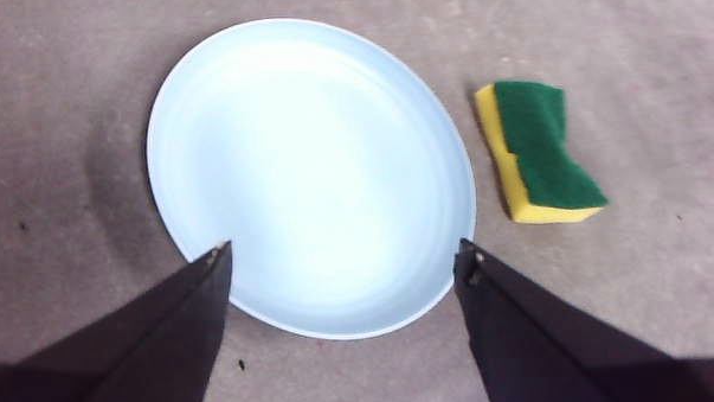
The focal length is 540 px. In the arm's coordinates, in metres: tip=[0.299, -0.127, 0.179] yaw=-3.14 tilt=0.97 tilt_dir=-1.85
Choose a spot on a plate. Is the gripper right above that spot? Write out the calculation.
Plate: pixel (310, 176)
Going straight down, the gripper lands at: (216, 375)
Offset right in the picture ≈ 0.042 m
Offset up in the picture ≈ 0.117 m
Picture right, in the arm's axes = (cos(yaw), sin(yaw)) = (cos(-3.14), sin(-3.14)) = (-1.000, -0.002)
Picture up, in the arm's axes = (-sin(yaw), cos(yaw)) = (0.002, -1.000)
Move = offset right · picture right + offset up · picture up = 0.042 · (-1.000, -0.002) + 0.117 · (0.002, -1.000) = (-0.042, -0.117) m
Goal = tip + move = (0.299, -0.127) + (-0.042, -0.117) = (0.257, -0.244) m
Length of the move = √((-0.042)² + (-0.117)²) = 0.124 m
Lined up (within 0.02 m)? 0.124 ≥ 0.02, so no
